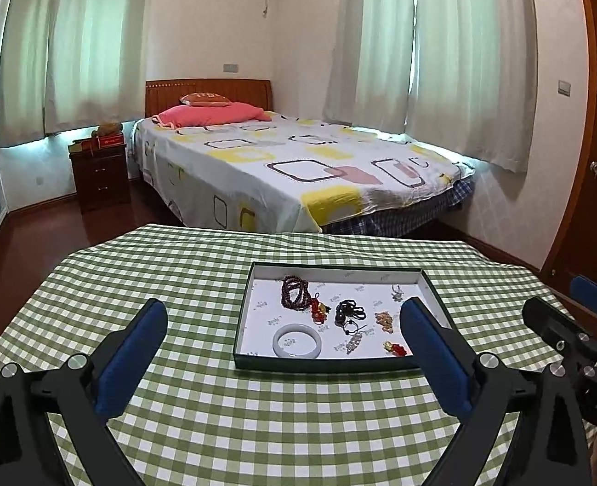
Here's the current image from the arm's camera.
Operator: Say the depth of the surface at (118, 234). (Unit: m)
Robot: 1.54 m
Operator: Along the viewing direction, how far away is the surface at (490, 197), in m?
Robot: 1.53 m
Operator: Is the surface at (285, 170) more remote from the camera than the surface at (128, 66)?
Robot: Nope
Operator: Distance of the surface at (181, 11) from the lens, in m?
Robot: 1.77 m
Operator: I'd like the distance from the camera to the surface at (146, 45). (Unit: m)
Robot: 1.66 m
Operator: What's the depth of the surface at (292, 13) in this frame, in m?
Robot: 2.19 m
